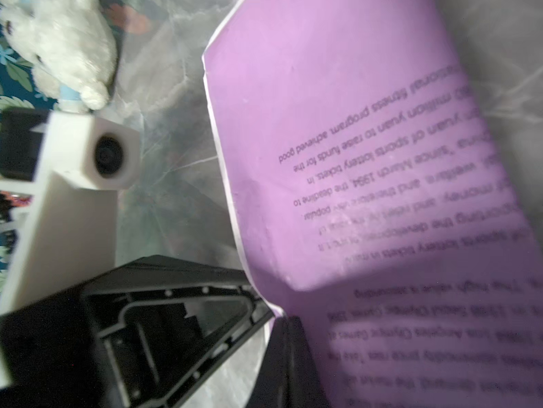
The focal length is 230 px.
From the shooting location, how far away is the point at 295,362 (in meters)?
0.070

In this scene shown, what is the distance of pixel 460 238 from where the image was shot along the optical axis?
6.6 cm

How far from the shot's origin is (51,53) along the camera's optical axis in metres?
0.304

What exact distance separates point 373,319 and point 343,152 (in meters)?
0.058

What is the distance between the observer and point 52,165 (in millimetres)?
98

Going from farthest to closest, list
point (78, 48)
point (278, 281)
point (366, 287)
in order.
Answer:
1. point (78, 48)
2. point (278, 281)
3. point (366, 287)

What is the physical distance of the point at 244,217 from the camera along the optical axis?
4.83 inches

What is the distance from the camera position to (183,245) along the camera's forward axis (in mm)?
193

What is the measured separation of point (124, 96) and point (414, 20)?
368 millimetres

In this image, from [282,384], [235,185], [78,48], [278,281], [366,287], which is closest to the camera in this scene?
[282,384]

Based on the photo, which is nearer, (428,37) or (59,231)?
(428,37)

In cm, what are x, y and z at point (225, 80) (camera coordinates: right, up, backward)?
(-2.6, 6.7, -13.3)

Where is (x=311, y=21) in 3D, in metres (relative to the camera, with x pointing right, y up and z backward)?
(0.017, 0.070, -0.092)

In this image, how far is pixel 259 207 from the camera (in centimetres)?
11.7

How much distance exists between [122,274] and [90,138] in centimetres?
5.7

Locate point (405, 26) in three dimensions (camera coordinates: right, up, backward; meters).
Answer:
(0.044, 0.054, -0.072)

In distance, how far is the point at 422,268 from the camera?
0.072 meters

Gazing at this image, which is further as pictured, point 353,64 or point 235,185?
point 235,185

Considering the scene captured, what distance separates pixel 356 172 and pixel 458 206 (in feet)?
0.104

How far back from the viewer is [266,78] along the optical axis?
4.33 inches

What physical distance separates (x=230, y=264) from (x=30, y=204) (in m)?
0.096

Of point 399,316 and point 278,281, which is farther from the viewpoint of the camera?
point 278,281

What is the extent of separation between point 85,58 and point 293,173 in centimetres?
37.8
